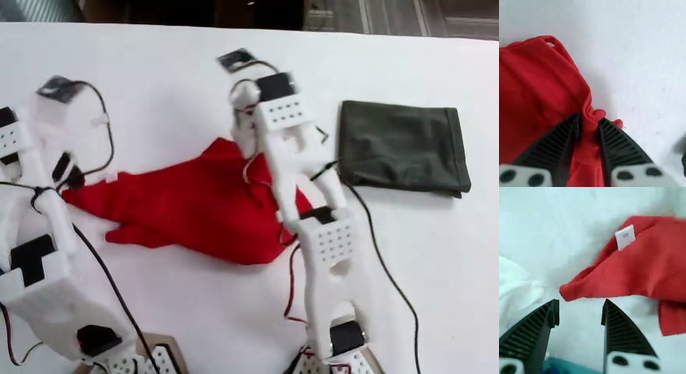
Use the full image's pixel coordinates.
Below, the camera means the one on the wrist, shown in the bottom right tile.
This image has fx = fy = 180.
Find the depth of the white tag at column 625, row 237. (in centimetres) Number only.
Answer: 14.9
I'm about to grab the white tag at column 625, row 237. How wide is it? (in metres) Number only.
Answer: 0.016
